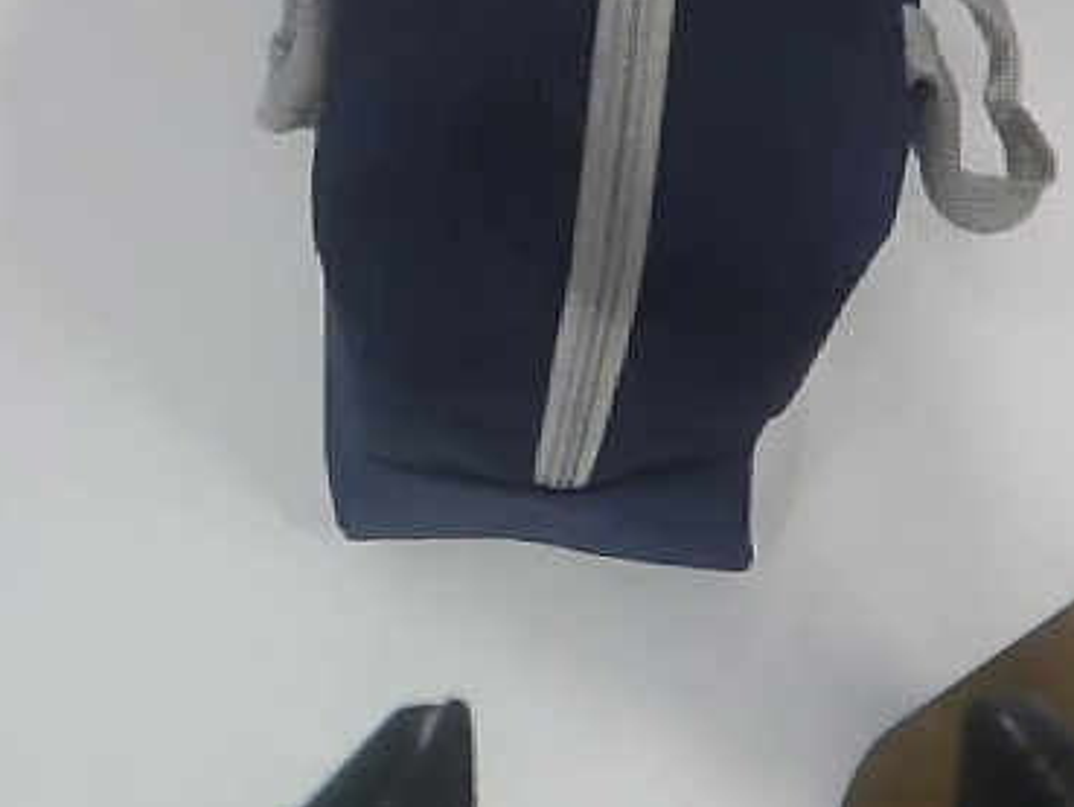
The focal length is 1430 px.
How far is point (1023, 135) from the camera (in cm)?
42.3
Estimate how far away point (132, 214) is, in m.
0.535
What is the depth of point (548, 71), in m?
0.274
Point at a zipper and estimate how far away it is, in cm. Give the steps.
Location: (630, 50)
Opposite edges: (587, 128), (659, 137)
Size in pixels = √((659 − 587)² + (137 − 128)²) = 73 px
True size ≈ 1.4 cm
Distance = focal length × true size ÷ size in pixels = 1430 × 1.4 ÷ 73 = 27.4 cm
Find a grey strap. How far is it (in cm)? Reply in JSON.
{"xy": [979, 199], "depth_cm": 38.4}
